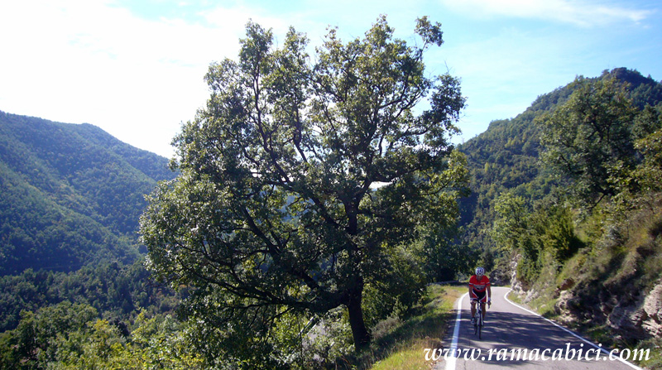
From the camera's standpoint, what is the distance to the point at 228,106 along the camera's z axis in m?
13.3

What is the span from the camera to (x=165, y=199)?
443 inches

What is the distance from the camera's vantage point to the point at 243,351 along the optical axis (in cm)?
1152

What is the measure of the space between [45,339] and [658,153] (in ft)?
226

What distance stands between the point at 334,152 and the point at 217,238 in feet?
17.1

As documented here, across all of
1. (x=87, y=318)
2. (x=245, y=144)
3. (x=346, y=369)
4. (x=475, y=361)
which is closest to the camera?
(x=475, y=361)

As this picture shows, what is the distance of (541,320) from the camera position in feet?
41.9

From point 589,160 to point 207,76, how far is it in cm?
2229

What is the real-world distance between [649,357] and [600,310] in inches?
151

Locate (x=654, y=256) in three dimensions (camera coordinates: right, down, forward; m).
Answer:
(8.20, 1.80, 8.84)

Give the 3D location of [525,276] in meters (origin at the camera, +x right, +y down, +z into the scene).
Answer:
(12.37, 5.83, 22.14)

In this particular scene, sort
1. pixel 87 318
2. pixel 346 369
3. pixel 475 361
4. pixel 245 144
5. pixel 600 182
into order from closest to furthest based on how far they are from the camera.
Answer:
pixel 475 361 < pixel 346 369 < pixel 245 144 < pixel 600 182 < pixel 87 318

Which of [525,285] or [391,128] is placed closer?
[391,128]

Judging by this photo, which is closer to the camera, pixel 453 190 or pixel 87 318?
pixel 453 190

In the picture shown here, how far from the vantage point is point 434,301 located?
23828 millimetres

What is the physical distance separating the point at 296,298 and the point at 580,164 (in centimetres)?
1982

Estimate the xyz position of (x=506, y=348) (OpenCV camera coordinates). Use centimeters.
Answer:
(399, 374, 795)

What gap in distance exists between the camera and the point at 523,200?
61562 mm

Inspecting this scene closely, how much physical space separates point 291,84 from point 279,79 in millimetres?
545

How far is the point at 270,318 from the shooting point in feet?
44.5

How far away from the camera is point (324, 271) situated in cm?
1306

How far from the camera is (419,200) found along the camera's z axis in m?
13.3

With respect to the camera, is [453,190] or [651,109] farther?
[651,109]
